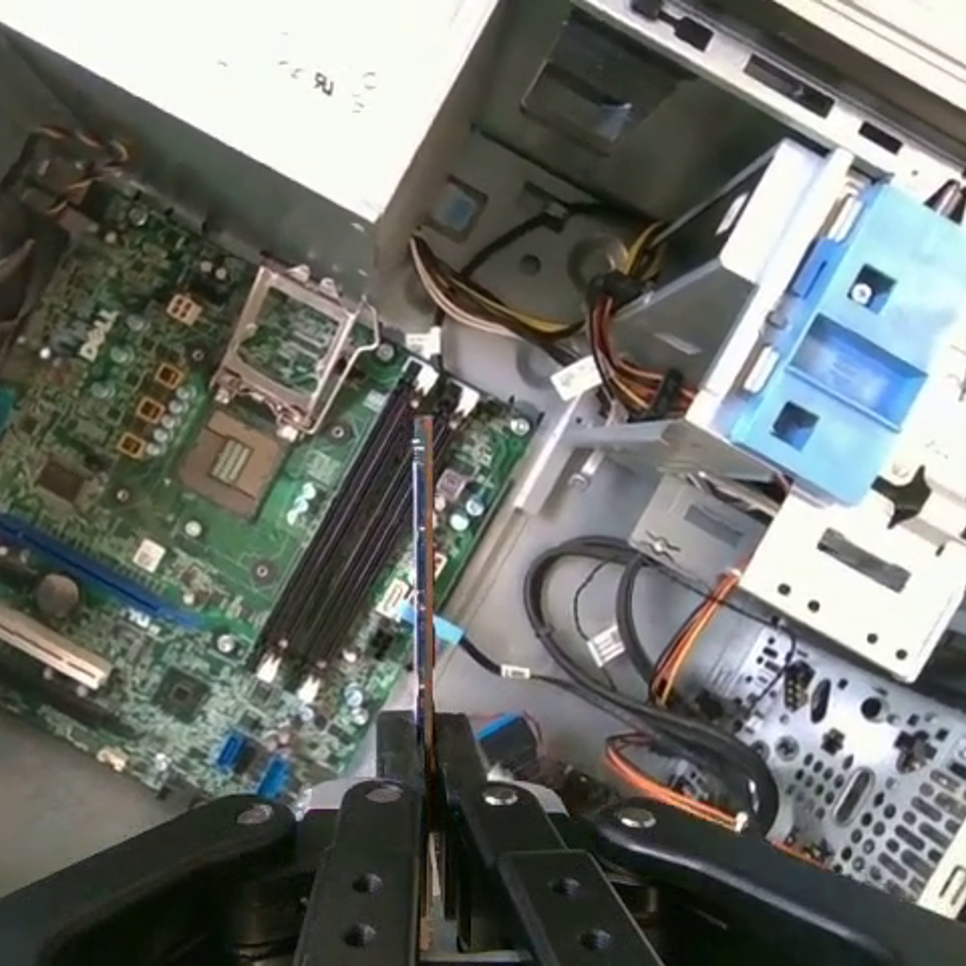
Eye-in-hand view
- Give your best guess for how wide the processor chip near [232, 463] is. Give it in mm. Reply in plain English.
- The processor chip near [232, 463] measures 41 mm across.
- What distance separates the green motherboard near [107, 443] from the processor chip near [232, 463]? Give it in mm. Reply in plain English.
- The straight-line distance between the green motherboard near [107, 443] and the processor chip near [232, 463] is 60 mm.
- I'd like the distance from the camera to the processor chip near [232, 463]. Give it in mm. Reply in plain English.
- The processor chip near [232, 463] has a depth from the camera of 375 mm.
